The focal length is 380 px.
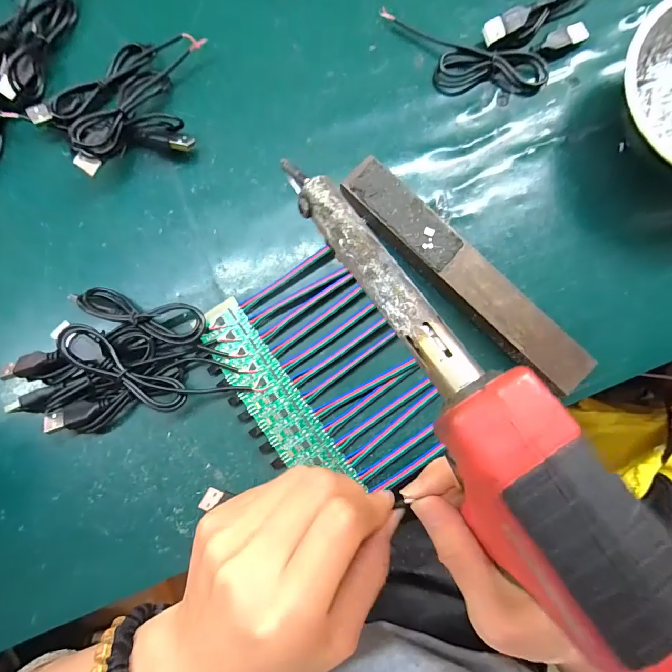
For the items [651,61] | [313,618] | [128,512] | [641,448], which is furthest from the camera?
[641,448]

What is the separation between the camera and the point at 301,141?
26.6cm

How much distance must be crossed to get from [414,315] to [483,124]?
0.225m

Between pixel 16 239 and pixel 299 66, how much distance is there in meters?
0.230

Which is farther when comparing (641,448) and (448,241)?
(641,448)

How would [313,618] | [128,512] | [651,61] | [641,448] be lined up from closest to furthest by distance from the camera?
[313,618]
[128,512]
[651,61]
[641,448]

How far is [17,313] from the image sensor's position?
0.249 m

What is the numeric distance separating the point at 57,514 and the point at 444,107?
14.61 inches

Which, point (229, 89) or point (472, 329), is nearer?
point (472, 329)

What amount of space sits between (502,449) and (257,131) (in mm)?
262

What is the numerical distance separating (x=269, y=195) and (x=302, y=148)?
0.125ft

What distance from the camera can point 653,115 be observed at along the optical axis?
0.262 m

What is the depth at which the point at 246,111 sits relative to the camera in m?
0.272

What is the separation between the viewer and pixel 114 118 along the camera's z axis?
0.251 metres

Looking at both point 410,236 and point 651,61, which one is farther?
point 651,61

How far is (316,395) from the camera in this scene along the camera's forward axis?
0.240 m

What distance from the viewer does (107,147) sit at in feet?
0.815

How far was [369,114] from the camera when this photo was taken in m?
0.270

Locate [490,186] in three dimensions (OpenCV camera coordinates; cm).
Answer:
(10.5, -10.0, 26.6)

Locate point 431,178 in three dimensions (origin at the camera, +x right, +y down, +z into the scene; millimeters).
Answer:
(64, -104, 262)

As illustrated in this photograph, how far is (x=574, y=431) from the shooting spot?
0.093 m

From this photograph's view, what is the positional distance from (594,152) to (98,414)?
368mm

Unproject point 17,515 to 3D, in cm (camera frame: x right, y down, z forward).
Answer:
(-20.2, 11.4, 22.8)
